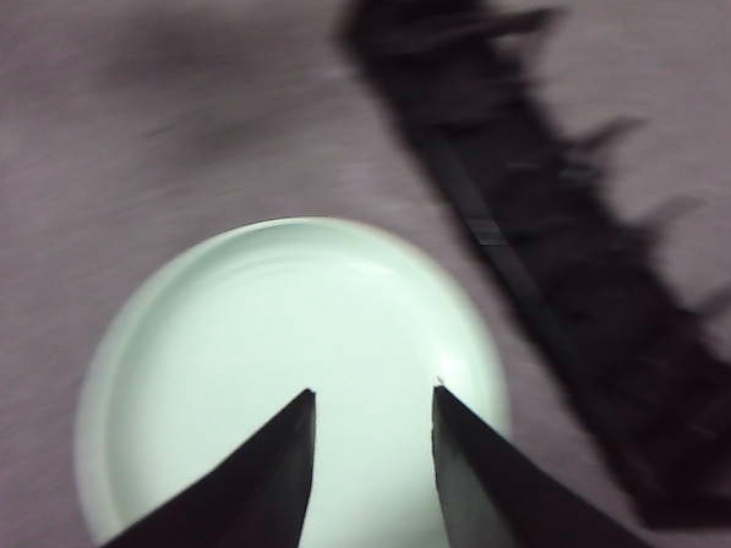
The range from the camera to the green plate at (288,351) is 31.2 cm.
In camera coordinates, point (370,438) has a depth of 30.6 cm.
From the lens, point (101,350) is about 28.8 cm away.
Seen from the camera, point (469,443) lies at a depth of 9.3 cm.
Between point (388,344) and the green plate at (288,351), the distance is 6.0 cm.
The depth of point (241,81) is 37.6 cm.
The distance from the camera to point (388,344) comes out to 32.9 cm.
